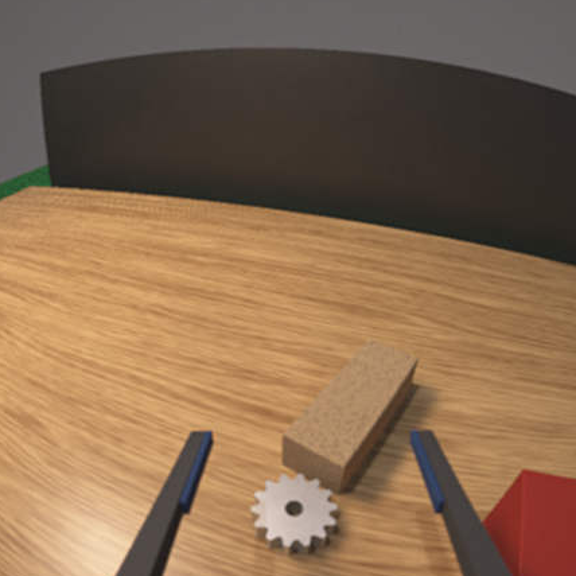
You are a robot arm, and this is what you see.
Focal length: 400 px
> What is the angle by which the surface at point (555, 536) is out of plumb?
~90 deg
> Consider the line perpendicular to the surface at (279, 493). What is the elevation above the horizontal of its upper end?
~90 deg
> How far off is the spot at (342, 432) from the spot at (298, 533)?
~6.1 cm
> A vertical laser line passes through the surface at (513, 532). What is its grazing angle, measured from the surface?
~0 deg
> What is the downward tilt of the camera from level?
~31 deg
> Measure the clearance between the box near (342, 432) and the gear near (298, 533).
~0.4 cm
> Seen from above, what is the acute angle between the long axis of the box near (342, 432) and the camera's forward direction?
~35 deg
